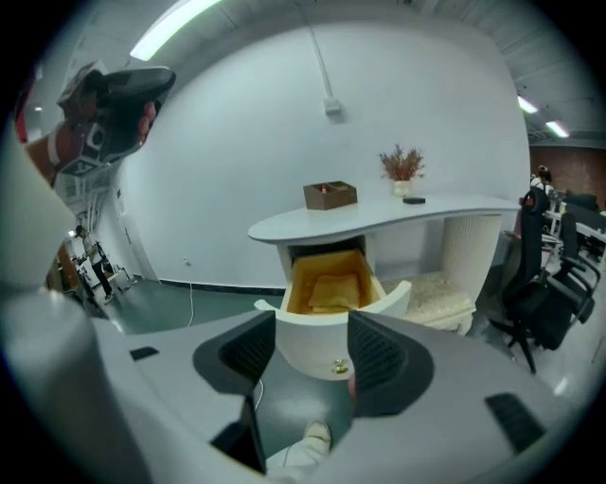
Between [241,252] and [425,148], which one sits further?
[241,252]

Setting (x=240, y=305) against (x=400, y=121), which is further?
(x=240, y=305)

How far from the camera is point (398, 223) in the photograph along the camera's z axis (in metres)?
0.305

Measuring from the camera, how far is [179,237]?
126.9 cm

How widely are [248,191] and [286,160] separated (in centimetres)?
35.0

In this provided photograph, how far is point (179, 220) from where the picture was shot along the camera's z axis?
1.186m

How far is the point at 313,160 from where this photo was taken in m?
0.808

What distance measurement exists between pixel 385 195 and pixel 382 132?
38.5cm

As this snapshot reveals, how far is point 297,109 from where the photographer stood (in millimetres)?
701

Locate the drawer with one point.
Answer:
[317,345]

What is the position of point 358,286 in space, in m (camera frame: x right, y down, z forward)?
(0.170, 0.151, 0.439)

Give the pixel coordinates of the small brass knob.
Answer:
(339, 366)

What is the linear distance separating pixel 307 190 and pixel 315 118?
1.670 ft

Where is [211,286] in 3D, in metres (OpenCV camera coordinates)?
(-1.057, 0.514, 1.379)

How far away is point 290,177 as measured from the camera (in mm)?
870

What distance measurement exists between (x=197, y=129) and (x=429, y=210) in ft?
5.246

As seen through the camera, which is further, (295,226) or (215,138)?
(215,138)

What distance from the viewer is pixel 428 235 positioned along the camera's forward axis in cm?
82.6

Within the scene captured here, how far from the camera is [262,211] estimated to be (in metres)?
0.988
